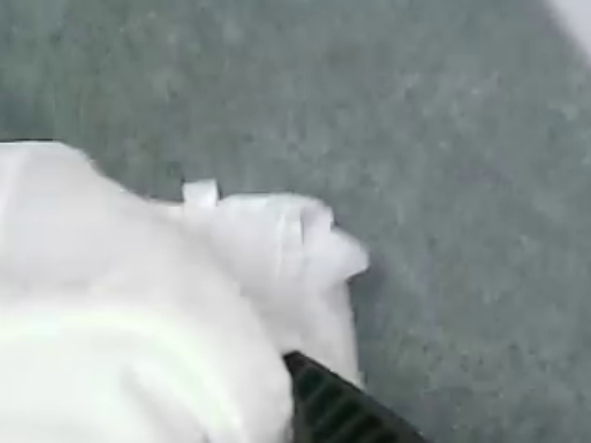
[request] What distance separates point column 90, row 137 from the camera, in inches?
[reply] Looking through the camera, point column 90, row 137 is about 13.7 inches away.
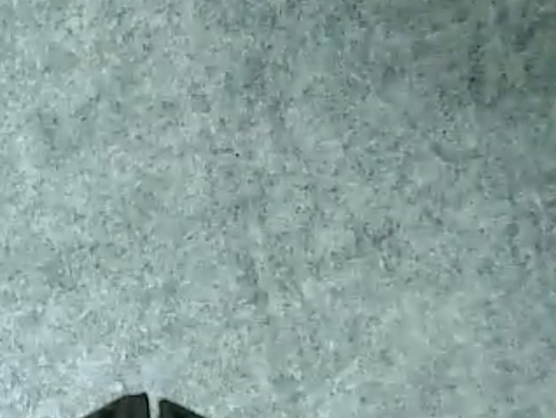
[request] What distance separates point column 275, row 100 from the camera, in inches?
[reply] Looking through the camera, point column 275, row 100 is about 10.0 inches away.
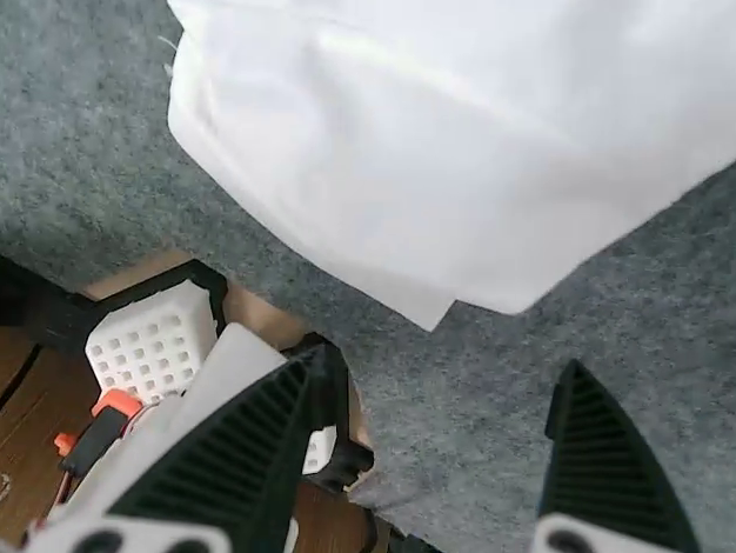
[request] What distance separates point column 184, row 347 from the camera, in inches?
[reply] Looking through the camera, point column 184, row 347 is about 7.9 inches away.
